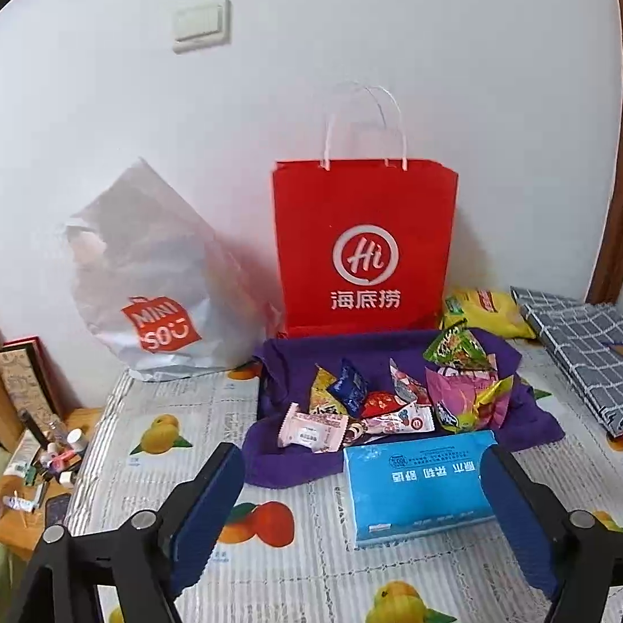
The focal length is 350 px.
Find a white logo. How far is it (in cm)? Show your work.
Pixel: (367, 257)
Opposite edges: (332, 255), (398, 255)
Size in the image = 398 − 332 = 66 px
True size ≈ 8.6 cm
Depth = focal length × true size ÷ size in the image = 350 × 8.6 ÷ 66 = 45.6 cm
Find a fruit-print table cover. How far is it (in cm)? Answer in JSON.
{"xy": [290, 613], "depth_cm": 23.9}
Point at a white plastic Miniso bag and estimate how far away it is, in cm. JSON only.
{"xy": [157, 288], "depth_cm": 35.7}
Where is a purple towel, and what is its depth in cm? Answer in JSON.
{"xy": [290, 360], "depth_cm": 49.7}
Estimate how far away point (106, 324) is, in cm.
38.9
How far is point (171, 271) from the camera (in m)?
0.351
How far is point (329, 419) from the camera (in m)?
0.382
